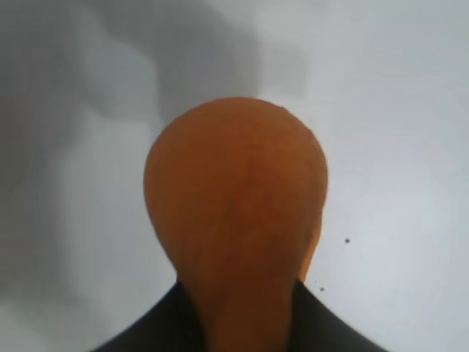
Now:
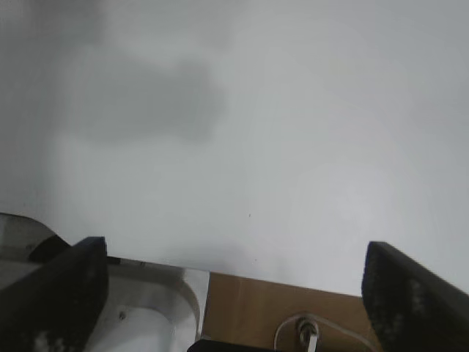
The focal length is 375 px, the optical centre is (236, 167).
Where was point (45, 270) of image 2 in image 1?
on the gripper
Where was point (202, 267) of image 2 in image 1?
out of view
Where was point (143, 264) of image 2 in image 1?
out of view
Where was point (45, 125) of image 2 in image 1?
out of view
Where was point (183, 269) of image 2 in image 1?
out of view
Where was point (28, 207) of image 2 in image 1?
out of view
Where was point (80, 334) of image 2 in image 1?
on the gripper
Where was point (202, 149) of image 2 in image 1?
out of view
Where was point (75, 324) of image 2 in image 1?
on the gripper
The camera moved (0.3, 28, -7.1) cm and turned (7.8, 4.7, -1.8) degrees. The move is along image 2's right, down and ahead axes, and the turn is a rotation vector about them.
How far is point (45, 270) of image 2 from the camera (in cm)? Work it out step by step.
Match in image 1: it moves with the camera, so can't triangulate
Depth ≈ 9.3 cm
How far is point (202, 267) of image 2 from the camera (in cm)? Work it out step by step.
Match in image 1: out of view, so can't triangulate
Depth ≈ 31.1 cm
